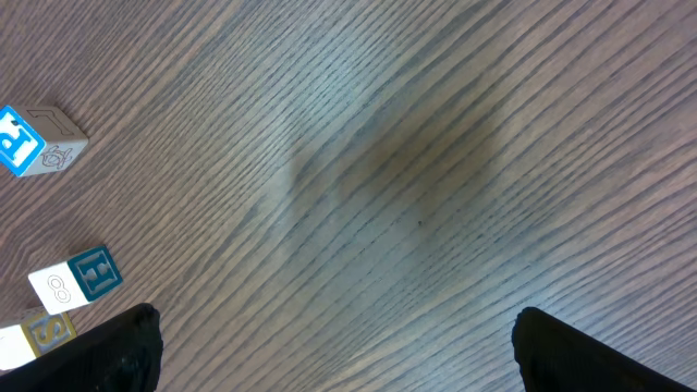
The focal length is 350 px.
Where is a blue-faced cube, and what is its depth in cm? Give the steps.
Pixel: (41, 139)
Opposite edges: (44, 107), (44, 172)
Span in pixels = 172 − 107 = 65 px
True span ≈ 4.1 cm
Depth = focal length × true span ÷ span in pixels = 350 × 4.1 ÷ 65 = 22.1 cm
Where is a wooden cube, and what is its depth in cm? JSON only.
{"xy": [37, 331], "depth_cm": 24.0}
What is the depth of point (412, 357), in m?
0.234
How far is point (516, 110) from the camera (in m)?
0.194
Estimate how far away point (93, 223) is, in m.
0.241
